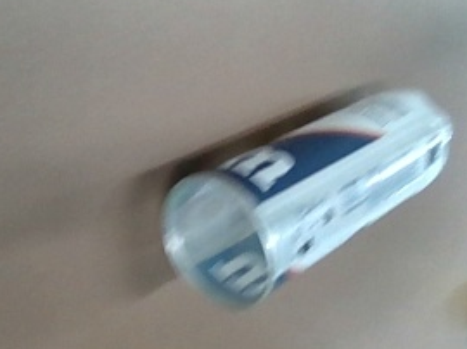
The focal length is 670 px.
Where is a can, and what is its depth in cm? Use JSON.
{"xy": [249, 222], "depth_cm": 34.0}
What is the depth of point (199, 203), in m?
0.356
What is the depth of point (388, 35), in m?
0.491
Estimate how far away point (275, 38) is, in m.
0.396
